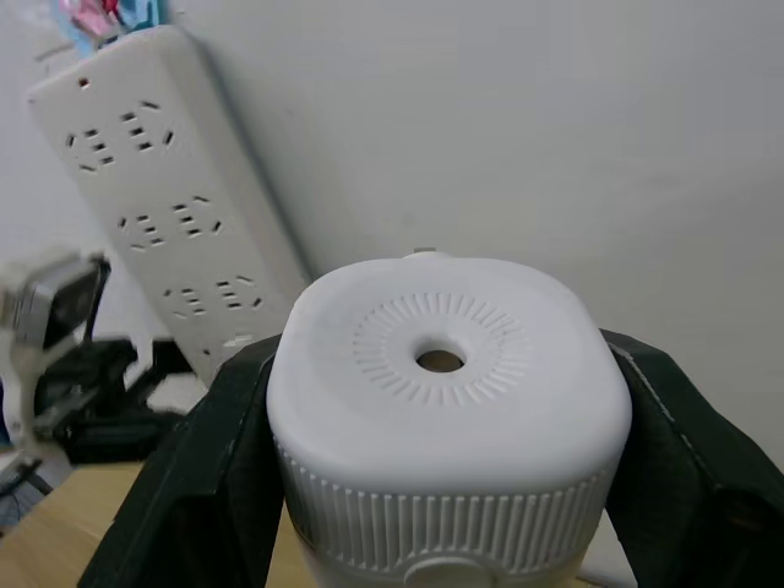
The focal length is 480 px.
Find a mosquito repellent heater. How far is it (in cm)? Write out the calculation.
Pixel: (441, 392)
Endpoints: (268, 420), (631, 420)
Apparent span = 631 - 268 = 363 px
True span ≈ 5.1 cm
Distance = focal length × true span / apparent span = 480 × 5.1 / 363 = 6.7 cm
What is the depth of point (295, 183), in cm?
25.8
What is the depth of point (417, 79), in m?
0.197
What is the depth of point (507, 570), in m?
0.066
